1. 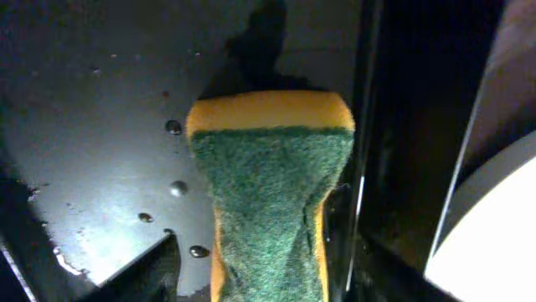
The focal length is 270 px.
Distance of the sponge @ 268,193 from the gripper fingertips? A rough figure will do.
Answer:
Approximately 2 centimeters
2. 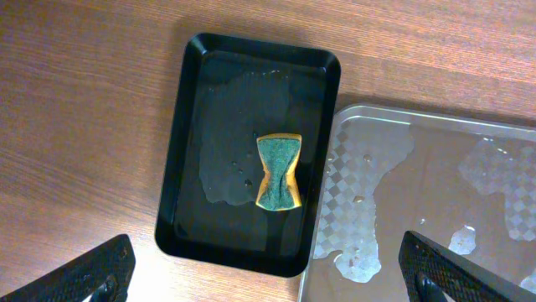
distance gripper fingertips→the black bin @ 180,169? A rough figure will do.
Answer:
Approximately 29 centimeters
